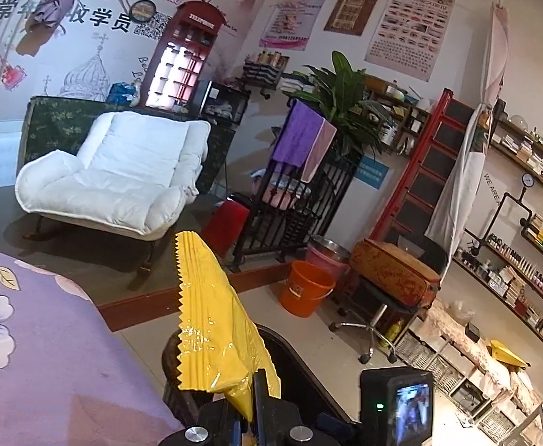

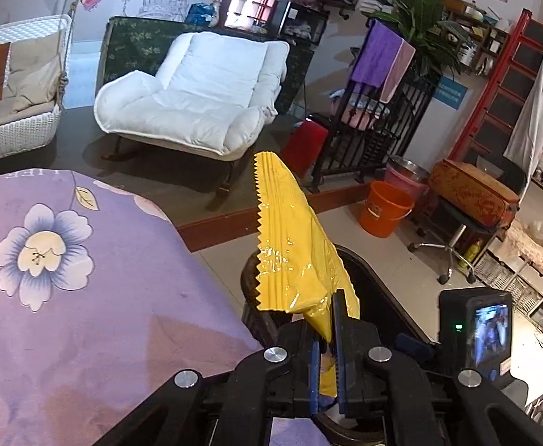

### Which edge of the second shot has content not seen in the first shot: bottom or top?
bottom

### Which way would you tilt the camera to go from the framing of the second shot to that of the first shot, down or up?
up

